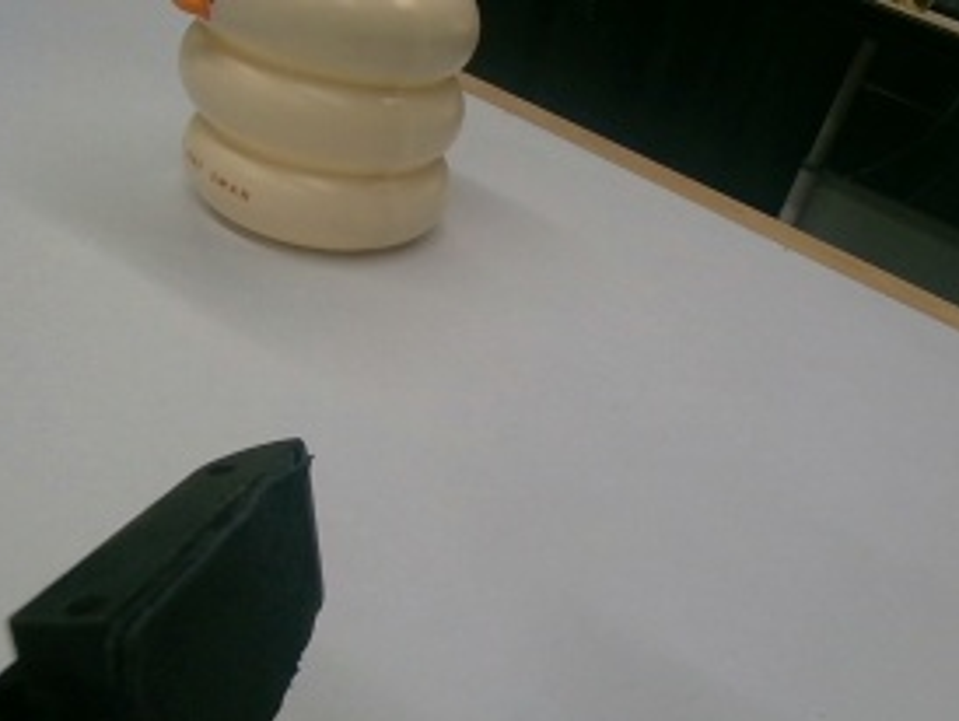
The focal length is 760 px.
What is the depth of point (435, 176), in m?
0.307
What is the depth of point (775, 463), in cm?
27.4
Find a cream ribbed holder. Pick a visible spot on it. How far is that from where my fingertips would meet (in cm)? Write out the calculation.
Where the fingertips would meet: at (646, 464), depth ~ 11.2 cm
Cream ribbed holder: at (316, 78), depth ~ 25.3 cm
Forward = object depth - fingertip depth = 25.3 - 11.2 = 14.1 cm
Right of the fingertips ~ -9.9 cm
Down from the fingertips ~ -12.0 cm
Total distance = sqrt(forward**2 + right**2 + down**2) = sqrt(14.1**2 + (-9.9)**2 + (-12.0)**2) = 21.0 cm
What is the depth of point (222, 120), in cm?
26.3
